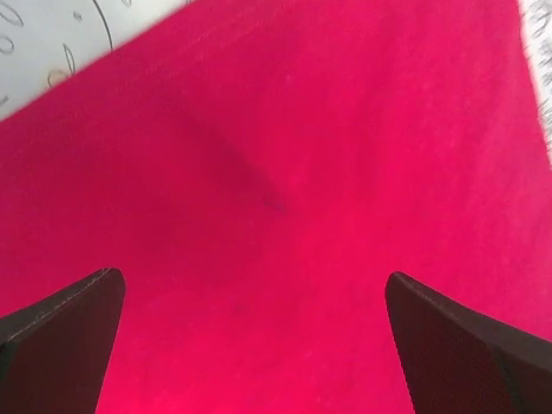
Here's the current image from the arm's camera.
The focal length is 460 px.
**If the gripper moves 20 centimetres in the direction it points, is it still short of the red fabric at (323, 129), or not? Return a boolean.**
False

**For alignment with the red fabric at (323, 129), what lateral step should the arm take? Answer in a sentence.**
To be in line with the red fabric at (323, 129), the fingertips should slide 3 centimetres right.

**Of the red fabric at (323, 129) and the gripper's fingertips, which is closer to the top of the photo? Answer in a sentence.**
The red fabric at (323, 129) is closer to the top edge than the gripper's fingertips.

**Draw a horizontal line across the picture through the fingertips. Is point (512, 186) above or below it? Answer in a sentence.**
In the picture, point (512, 186) is above the fingertips.

